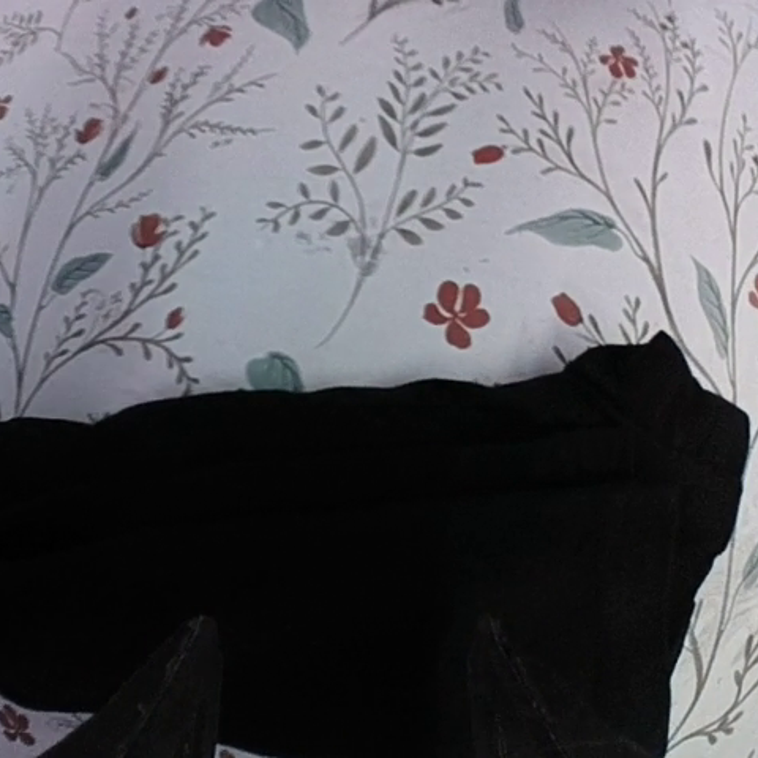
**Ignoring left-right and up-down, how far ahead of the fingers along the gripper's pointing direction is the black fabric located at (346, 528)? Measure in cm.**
Approximately 2.5 cm

